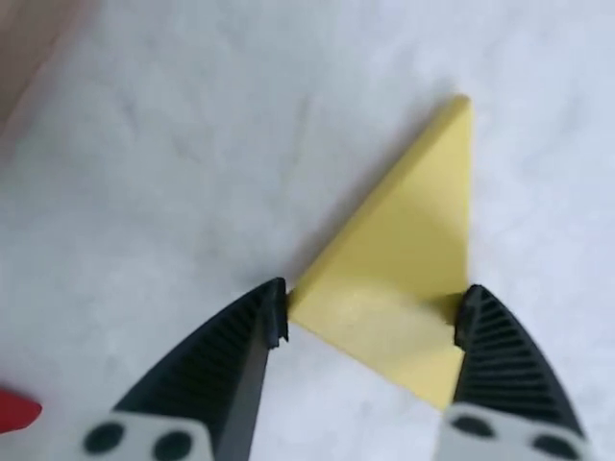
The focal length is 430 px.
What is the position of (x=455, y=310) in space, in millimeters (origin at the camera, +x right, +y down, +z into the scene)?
(38, 22, 119)

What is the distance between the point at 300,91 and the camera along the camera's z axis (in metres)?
0.10

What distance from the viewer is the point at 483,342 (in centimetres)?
9.6

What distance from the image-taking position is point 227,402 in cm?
8.4

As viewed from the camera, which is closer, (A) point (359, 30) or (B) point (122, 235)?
(A) point (359, 30)

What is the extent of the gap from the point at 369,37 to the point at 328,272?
57mm

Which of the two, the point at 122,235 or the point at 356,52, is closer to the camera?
the point at 356,52

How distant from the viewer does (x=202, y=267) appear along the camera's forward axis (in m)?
0.12

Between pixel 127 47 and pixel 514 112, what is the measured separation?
91mm

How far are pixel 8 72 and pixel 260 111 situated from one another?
60 mm

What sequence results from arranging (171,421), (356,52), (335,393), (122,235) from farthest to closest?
(335,393)
(122,235)
(356,52)
(171,421)

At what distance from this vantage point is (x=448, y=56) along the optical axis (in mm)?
97

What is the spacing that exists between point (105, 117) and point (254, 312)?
0.06 m

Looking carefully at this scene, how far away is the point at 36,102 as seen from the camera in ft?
0.35

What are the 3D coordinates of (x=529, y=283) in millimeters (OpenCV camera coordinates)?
(59, 15, 121)

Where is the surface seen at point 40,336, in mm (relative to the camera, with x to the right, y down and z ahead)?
(-87, 33, 136)

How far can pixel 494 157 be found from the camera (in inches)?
4.19

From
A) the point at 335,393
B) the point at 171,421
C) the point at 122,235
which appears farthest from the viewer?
the point at 335,393

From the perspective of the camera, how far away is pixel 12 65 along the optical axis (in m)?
0.10

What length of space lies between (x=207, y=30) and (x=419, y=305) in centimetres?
8.6

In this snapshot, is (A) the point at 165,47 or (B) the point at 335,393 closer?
(A) the point at 165,47

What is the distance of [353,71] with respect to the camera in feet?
0.33

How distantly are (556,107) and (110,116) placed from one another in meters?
0.11
